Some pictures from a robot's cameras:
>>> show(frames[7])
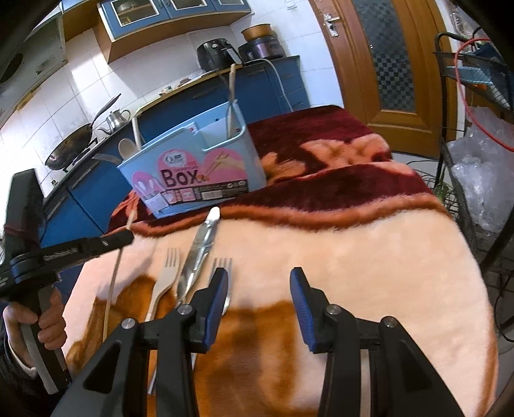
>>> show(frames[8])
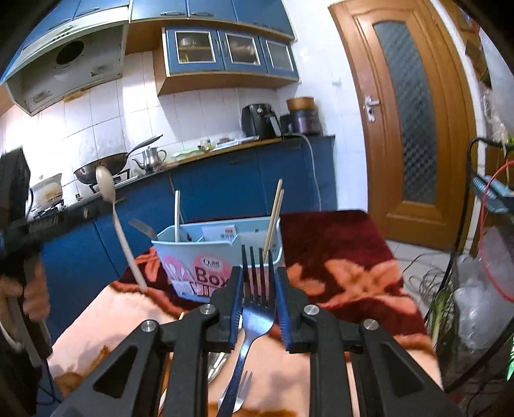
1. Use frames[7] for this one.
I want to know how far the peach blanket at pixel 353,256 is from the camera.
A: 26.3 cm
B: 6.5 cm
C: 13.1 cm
C: 13.1 cm
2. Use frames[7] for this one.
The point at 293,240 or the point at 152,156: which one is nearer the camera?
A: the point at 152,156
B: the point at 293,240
B: the point at 293,240
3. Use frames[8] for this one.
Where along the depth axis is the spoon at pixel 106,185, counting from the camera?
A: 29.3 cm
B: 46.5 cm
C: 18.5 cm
C: 18.5 cm
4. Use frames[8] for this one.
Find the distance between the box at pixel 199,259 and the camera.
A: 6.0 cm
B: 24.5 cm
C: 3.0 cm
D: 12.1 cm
B: 24.5 cm
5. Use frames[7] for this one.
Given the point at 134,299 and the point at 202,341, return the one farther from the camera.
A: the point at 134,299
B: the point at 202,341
A: the point at 134,299
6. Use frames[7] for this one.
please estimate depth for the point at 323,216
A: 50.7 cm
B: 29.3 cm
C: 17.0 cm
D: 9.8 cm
C: 17.0 cm
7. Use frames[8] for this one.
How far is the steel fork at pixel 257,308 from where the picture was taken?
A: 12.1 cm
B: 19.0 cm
A: 12.1 cm
